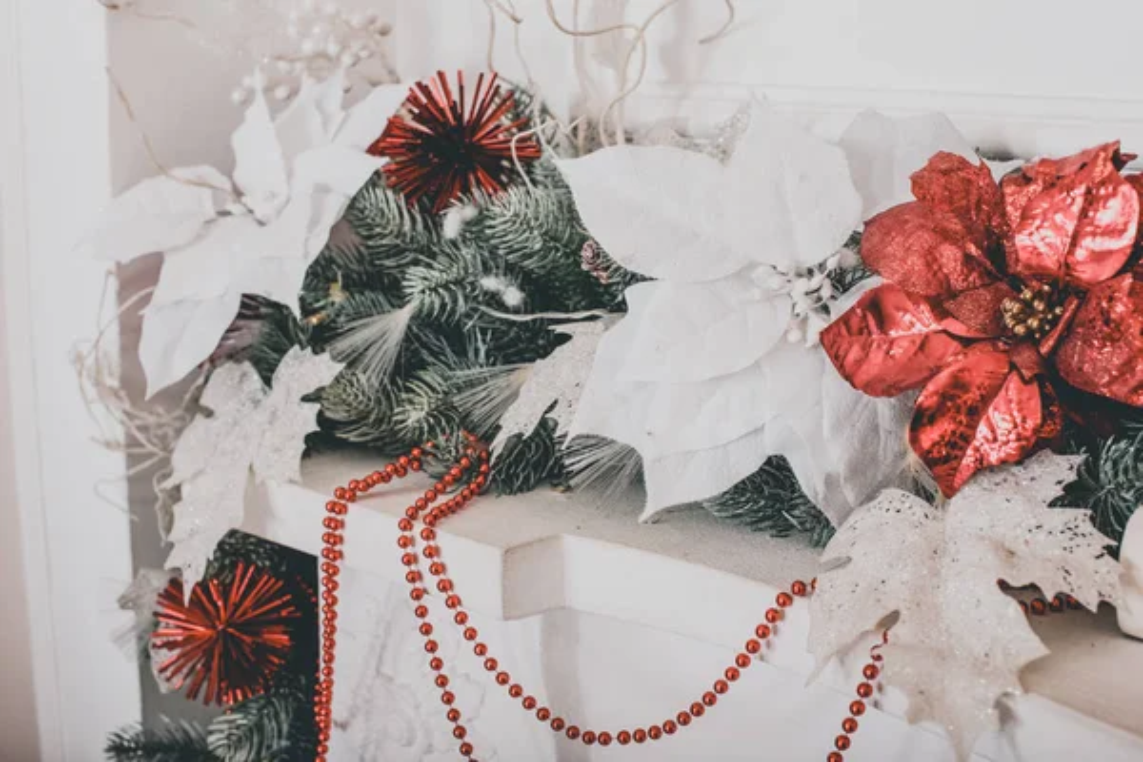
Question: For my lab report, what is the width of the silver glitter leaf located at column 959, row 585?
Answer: 6.0 in

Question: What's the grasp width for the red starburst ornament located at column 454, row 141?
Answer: 3.9 in

